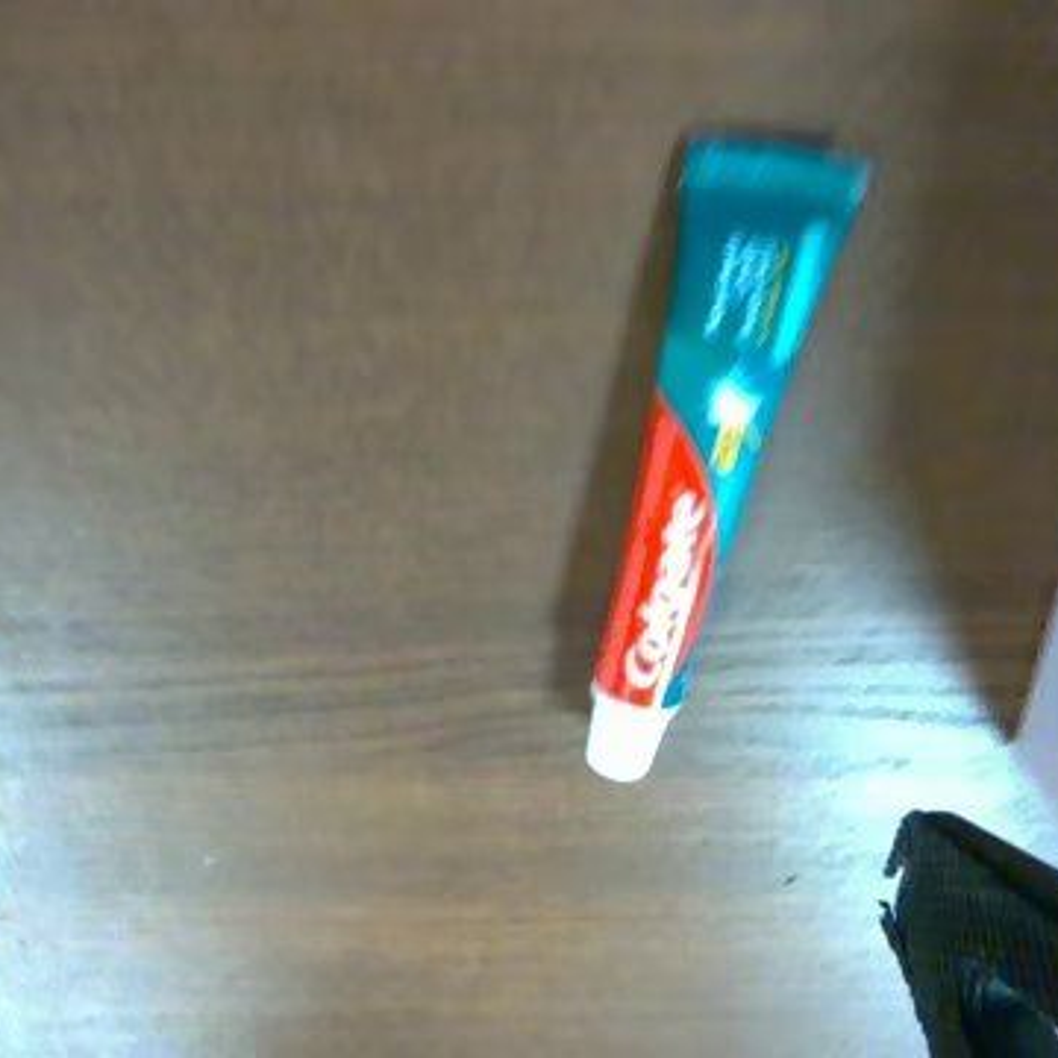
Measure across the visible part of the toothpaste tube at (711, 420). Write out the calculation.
Physical size ≈ 14.9 cm
Edge pixels: (622, 779), (781, 146)
Apparent size = sqrt((781 - 622)^2 + (779 - 146)^2) = 653 px
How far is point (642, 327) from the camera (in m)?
0.207
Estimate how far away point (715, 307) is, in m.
0.194
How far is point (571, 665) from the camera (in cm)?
24.3
